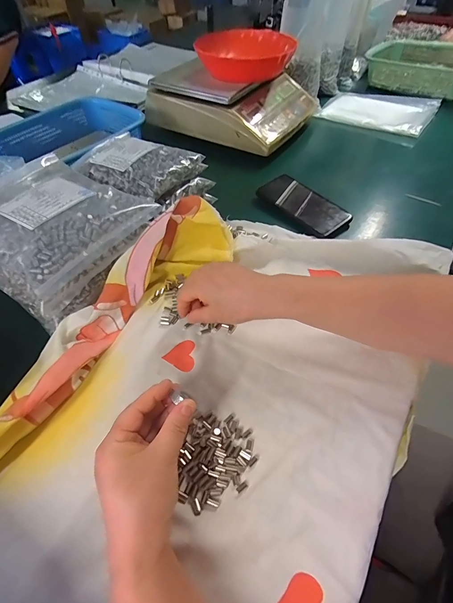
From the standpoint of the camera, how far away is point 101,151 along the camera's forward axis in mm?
496

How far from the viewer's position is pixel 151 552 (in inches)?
8.10

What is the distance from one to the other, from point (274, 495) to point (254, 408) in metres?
0.081

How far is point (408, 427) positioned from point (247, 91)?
0.659 metres

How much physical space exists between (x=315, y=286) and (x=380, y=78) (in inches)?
34.77

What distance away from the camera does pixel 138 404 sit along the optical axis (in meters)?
0.269

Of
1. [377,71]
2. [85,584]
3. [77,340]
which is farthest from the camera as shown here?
[377,71]

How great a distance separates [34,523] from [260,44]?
2.963 feet

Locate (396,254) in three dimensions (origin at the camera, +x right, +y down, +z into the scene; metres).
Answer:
(0.236, -0.065, 0.438)

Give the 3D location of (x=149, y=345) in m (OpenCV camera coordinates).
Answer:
(-0.096, 0.054, 0.390)

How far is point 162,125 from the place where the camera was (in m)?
0.726

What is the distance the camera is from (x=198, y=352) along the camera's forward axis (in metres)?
0.378

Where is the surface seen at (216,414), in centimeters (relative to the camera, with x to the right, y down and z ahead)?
(-1.0, 11.8, 32.9)

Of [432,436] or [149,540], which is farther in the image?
[432,436]

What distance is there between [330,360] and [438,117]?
0.749 metres

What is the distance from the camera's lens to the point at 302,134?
78.1 centimetres

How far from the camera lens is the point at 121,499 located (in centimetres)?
22.1

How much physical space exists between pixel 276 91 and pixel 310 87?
164 millimetres

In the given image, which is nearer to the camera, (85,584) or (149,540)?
(149,540)

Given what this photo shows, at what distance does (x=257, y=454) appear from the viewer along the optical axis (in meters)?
0.306

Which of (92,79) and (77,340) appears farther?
(92,79)

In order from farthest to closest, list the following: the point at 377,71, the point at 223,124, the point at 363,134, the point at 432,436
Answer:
the point at 377,71 > the point at 363,134 > the point at 223,124 > the point at 432,436

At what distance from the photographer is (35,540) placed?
0.264m
